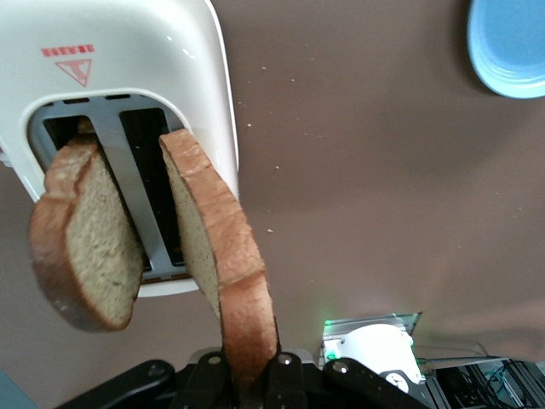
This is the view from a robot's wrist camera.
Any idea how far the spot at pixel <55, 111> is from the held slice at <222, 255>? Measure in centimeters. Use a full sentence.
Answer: The Euclidean distance from the spot at pixel <55, 111> to the held slice at <222, 255> measures 13.3 centimeters.
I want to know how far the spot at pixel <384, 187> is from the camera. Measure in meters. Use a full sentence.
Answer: The spot at pixel <384, 187> appears at a camera distance of 0.446 meters.
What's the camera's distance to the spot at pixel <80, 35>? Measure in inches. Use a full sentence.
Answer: Relative to the camera, the spot at pixel <80, 35> sits at a depth of 6.1 inches.
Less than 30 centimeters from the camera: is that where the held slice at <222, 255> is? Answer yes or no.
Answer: Yes.
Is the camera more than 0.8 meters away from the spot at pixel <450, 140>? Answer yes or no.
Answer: No.
